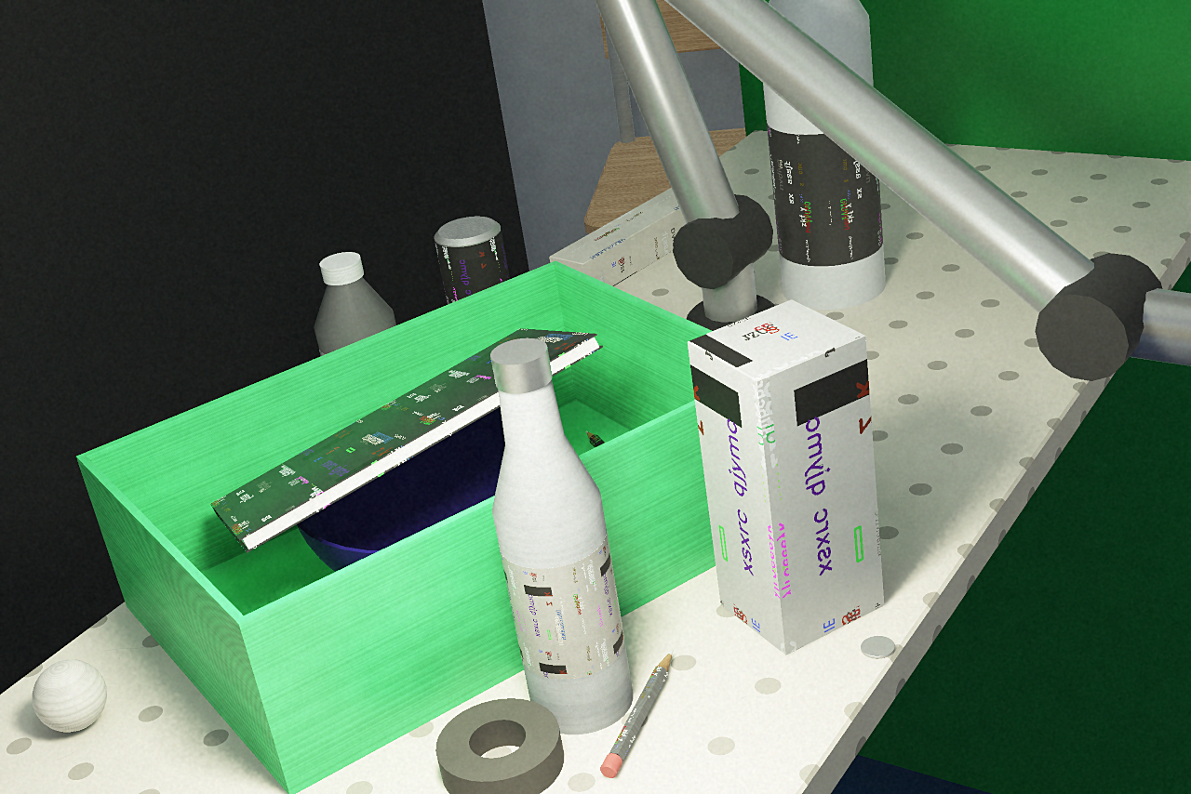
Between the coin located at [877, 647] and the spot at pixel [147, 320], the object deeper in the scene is the spot at pixel [147, 320].
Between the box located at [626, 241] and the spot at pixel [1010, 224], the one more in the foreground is the spot at pixel [1010, 224].
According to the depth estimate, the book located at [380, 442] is 99.3 cm from the camera.
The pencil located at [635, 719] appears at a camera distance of 91.4 cm.
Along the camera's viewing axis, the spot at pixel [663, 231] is 149.8 cm out.
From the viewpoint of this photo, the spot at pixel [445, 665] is 94.6 cm away.
